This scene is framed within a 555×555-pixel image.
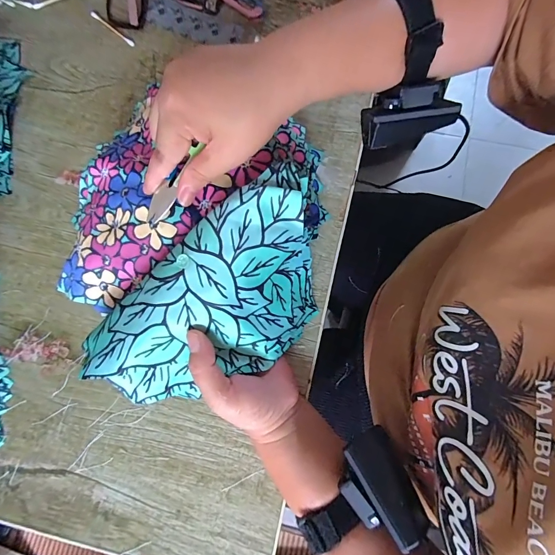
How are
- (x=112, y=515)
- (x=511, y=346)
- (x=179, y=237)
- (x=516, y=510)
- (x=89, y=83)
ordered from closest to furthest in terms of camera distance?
(x=516, y=510) < (x=511, y=346) < (x=179, y=237) < (x=112, y=515) < (x=89, y=83)

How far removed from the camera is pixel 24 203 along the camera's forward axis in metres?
0.353

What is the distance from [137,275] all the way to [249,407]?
0.137 metres

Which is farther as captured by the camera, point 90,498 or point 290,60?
point 90,498

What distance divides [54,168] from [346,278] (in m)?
0.384

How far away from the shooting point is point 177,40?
391 mm

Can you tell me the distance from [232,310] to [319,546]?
0.176 m

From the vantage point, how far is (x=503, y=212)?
209mm

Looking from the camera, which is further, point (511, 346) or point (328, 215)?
point (328, 215)

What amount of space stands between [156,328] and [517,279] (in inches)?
9.08

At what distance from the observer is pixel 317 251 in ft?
1.113

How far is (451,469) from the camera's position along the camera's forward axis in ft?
0.656

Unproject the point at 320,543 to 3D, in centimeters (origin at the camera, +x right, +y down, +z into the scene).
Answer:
(3.0, 18.7, 23.6)

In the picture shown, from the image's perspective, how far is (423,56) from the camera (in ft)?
0.751

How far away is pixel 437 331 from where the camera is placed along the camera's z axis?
235mm

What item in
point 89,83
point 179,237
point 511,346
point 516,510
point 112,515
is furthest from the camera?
point 89,83

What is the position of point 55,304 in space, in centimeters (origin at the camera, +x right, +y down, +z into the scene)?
(-21.9, 2.6, 33.3)

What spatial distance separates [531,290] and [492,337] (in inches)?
1.38

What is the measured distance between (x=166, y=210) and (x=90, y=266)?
8.3 centimetres

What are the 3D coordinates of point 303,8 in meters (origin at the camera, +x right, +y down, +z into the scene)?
(0.030, -0.319, 0.398)

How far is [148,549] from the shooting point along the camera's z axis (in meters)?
0.289

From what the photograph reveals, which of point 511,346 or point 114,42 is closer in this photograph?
point 511,346

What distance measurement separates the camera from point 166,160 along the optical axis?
230mm
